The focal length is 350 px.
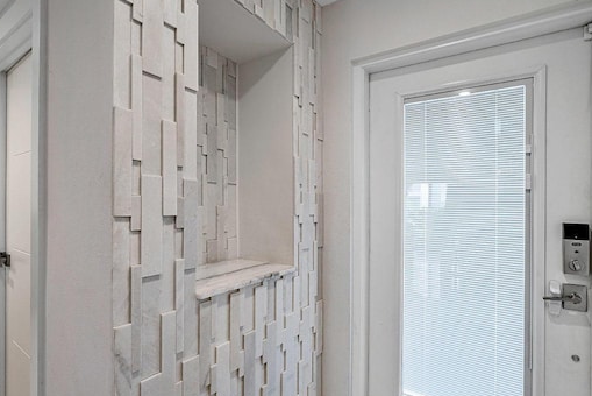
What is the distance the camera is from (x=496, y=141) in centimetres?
166

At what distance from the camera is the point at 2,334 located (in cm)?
179

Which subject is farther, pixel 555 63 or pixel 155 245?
pixel 555 63

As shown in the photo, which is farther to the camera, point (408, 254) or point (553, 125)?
point (408, 254)

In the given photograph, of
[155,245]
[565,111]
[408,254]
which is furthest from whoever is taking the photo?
[408,254]

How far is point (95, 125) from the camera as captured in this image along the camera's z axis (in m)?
0.99

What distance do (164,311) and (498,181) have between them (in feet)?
5.00

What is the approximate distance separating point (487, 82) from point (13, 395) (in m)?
2.87

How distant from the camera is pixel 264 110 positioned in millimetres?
1828

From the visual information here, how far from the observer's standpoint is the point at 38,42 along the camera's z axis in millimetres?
1198

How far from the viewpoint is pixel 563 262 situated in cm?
152

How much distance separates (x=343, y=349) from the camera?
6.27 feet

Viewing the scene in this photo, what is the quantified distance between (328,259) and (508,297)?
0.85 metres

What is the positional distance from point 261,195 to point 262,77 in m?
0.62

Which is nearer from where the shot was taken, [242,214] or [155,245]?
[155,245]

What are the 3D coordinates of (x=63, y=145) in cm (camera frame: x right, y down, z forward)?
(-80, -18, 113)

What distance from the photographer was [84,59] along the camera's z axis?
104 cm

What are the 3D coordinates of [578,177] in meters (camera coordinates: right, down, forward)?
(1.15, -0.08, 1.52)

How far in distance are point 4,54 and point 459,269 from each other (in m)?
2.46

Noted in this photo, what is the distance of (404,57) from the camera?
1793 mm

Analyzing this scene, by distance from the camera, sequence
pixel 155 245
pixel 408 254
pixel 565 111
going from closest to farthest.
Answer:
pixel 155 245 → pixel 565 111 → pixel 408 254

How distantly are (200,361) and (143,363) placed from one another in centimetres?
25

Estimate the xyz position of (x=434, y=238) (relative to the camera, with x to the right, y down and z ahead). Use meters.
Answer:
(0.69, 0.20, 1.80)
